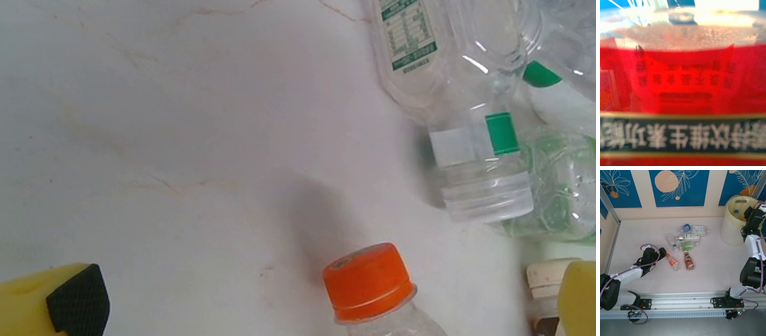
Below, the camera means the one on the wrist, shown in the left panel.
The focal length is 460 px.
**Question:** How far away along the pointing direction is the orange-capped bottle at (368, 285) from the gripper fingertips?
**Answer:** 0.047 metres more.

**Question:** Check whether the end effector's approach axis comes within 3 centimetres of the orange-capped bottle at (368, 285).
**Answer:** no

